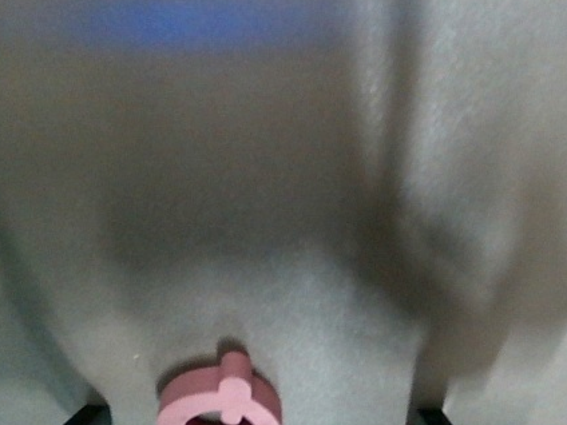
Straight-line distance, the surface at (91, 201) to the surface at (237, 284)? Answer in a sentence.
That's roughly 0.035 m.
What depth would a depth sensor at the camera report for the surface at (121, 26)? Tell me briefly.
About 0.084 m from the camera.
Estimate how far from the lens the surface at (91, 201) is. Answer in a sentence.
It's 0.102 m away.
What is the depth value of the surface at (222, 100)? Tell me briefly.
0.090 m, roughly.
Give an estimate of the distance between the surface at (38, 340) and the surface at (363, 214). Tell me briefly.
Straight line: 0.084 m.
